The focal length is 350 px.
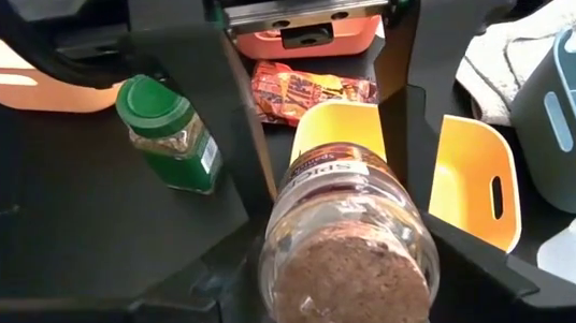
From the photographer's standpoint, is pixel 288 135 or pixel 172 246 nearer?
pixel 172 246

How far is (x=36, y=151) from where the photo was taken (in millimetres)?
317

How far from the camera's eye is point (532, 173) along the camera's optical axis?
28.7cm

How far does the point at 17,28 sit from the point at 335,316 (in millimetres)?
106

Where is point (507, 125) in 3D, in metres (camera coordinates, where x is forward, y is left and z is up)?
(0.317, -0.207, 0.034)

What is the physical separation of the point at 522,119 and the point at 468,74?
0.073m

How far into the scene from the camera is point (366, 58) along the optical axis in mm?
360

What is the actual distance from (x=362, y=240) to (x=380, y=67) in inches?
3.41

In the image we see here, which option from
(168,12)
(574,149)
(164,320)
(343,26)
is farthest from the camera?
(343,26)

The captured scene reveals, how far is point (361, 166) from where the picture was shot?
0.293ft

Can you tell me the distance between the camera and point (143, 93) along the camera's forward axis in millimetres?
210

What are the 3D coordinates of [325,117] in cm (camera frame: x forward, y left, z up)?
(26.8, -2.9, 3.4)

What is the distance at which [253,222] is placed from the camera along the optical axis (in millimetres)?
96

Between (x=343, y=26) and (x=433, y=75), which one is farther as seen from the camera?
(x=343, y=26)

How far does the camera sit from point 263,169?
0.109 metres

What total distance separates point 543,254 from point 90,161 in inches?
15.08

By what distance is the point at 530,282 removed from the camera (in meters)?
0.059

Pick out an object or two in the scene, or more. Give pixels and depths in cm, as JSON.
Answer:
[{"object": "small yellow-orange bin", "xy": [474, 177], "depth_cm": 27.3}, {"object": "green-lidded jar", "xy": [168, 129], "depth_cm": 20.6}]
